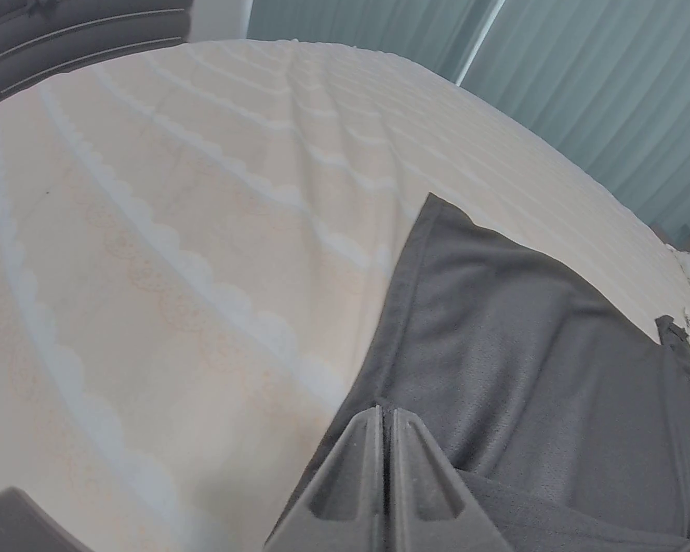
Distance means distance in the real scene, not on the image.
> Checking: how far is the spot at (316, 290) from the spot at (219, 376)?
Around 6 cm.
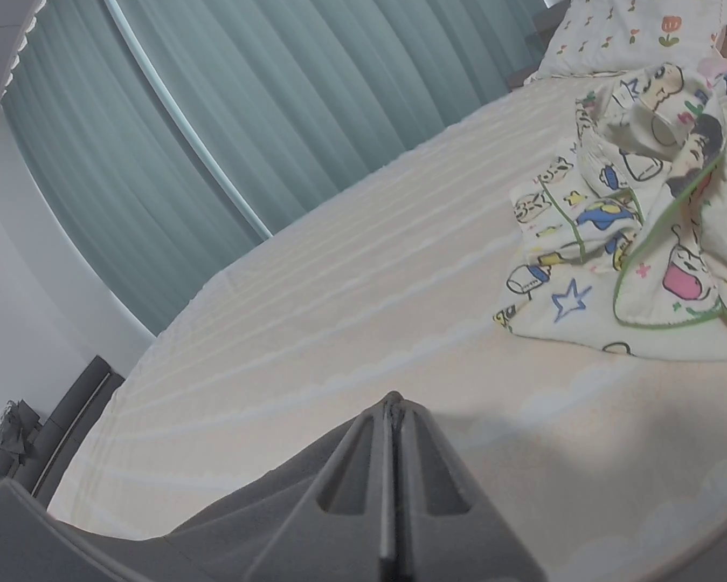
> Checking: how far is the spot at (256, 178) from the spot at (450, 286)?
Around 136 cm.
